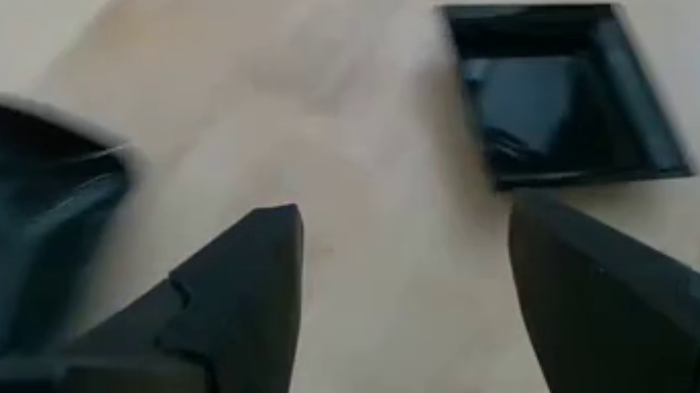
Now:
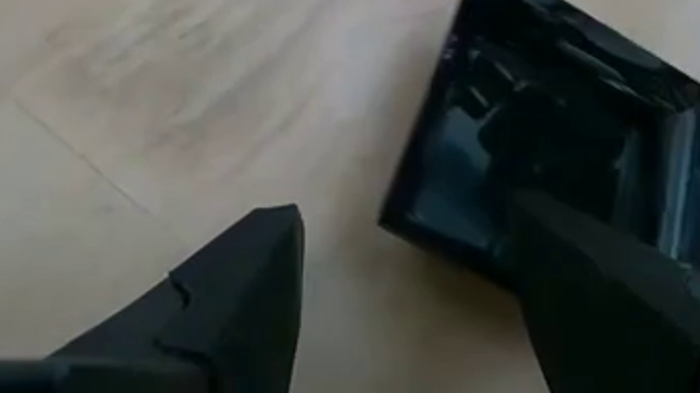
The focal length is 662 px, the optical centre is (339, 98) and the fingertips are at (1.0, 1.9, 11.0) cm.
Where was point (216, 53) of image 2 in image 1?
[335, 52]
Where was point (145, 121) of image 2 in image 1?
[307, 95]
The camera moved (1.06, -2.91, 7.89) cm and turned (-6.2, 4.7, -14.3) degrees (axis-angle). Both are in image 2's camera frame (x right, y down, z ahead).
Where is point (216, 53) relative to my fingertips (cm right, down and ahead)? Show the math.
In image 1: (335, 52)
Lens distortion: small
Without the rotation = (335, 52) rotated by (6.2, -4.7, 14.3) degrees = (301, -27)
Shift in x = 301 - 216 = 85 px
Pixels from centre = 301 - 339 = -38 px
Depth = (focal length * move right - pixels from centre * move ahead) / shift = (662 * 1.06 - (-38) * 7.89) / 85 = (701.72 - (-299.82)) / 85 = 1001.54 / 85 = 11.8 cm
Right of the camera = (x - centre x) * depth / focal length = (216 - 339) * 11.8 / 662 = -2.2 cm
Down from the camera = (y - centre y) * depth / focal length = (53 - 98) * 11.8 / 662 = -0.8 cm
Offset = (right, down, depth) - fingertips = (-2.2, -0.8, 11.8) - (1.0, 1.9, 11.0) = (-3.2, -2.7, 0.8) cm
Would closing now pinch that exact spot? no
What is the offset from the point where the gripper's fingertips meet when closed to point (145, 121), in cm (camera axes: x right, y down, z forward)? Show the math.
In image 1: (307, 95)
Lens distortion: small
Without the rotation = (307, 95) rotated by (6.2, -4.7, 14.3) degrees = (263, 9)
Shift in x = 263 - 145 = 118 px
Pixels from centre = 263 - 339 = -76 px
Depth = (focal length * move right - pixels from centre * move ahead) / shift = (662 * 1.06 - (-76) * 7.89) / 118 = (701.72 - (-599.64)) / 118 = 1301.36 / 118 = 11.0 cm
Right of the camera = (x - centre x) * depth / focal length = (145 - 339) * 11.0 / 662 = -3.2 cm
Down from the camera = (y - centre y) * depth / focal length = (121 - 98) * 11.0 / 662 = 0.4 cm
Offset = (right, down, depth) - fingertips = (-3.2, 0.4, 11.0) - (1.0, 1.9, 11.0) = (-4.2, -1.5, 0.0) cm
Would closing now pinch that exact spot? maybe
